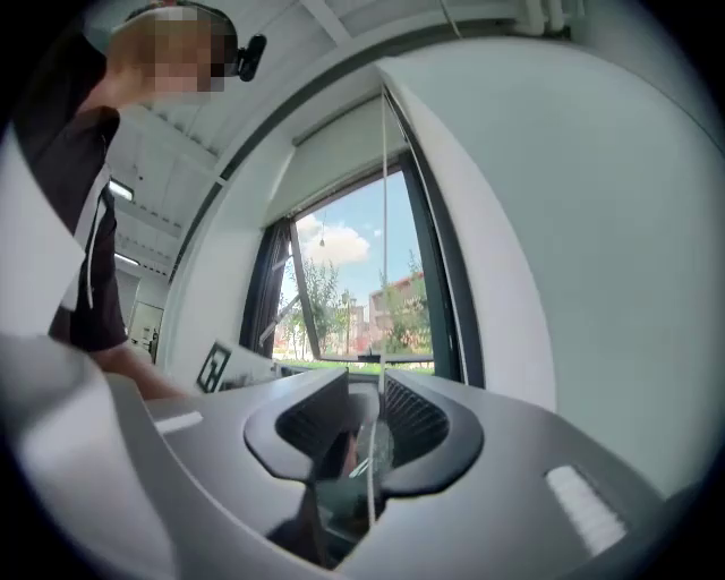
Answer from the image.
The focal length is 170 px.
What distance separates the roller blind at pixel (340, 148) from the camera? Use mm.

Roughly 628 millimeters from the viewpoint.

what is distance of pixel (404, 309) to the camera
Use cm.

60.8 centimeters from the camera.

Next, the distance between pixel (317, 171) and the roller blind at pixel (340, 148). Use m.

The distance is about 0.147 meters.

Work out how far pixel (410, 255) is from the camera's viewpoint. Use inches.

Roughly 23.8 inches from the viewpoint.

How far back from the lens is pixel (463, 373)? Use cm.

The camera is 24.6 centimeters from pixel (463, 373).

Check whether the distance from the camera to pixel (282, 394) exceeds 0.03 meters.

Yes.

